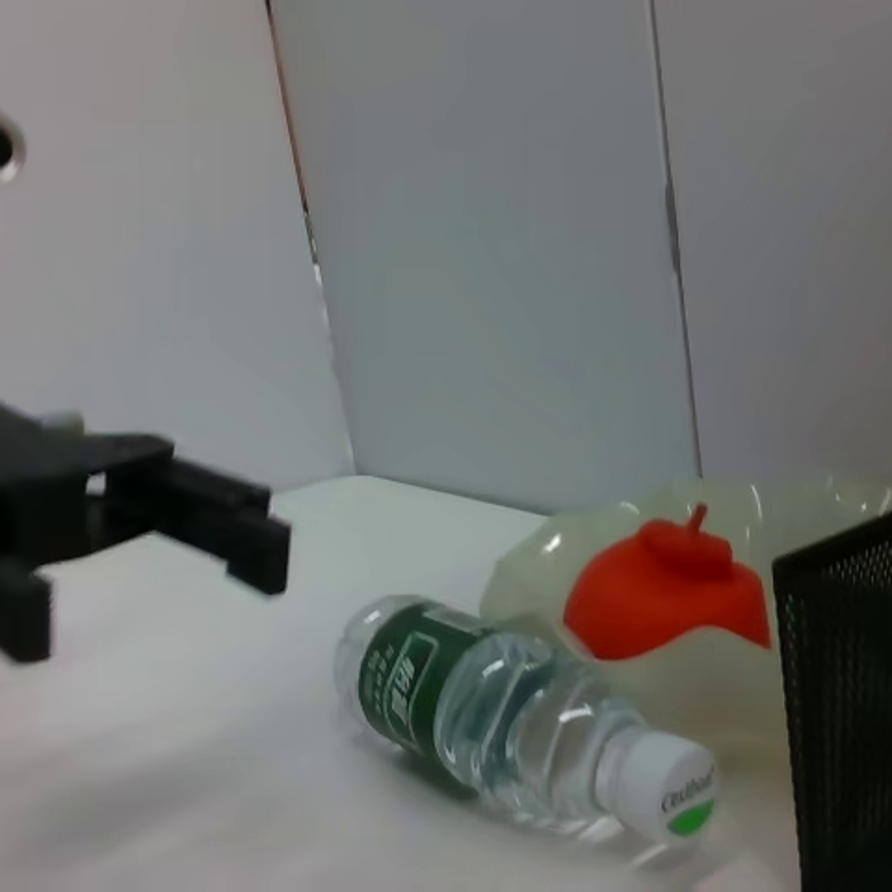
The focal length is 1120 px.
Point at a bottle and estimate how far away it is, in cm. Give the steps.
Position in the image: (502, 714)
Opposite edges: (479, 801), (569, 653)
Apparent span = √((569 - 479)² + (801 - 653)²) = 173 px
Real span ≈ 6.1 cm
Depth = focal length · real span / apparent span = 1120 · 6.1 / 173 = 39.5 cm
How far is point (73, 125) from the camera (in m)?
0.837
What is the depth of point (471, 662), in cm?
40.4
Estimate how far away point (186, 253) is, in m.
0.892
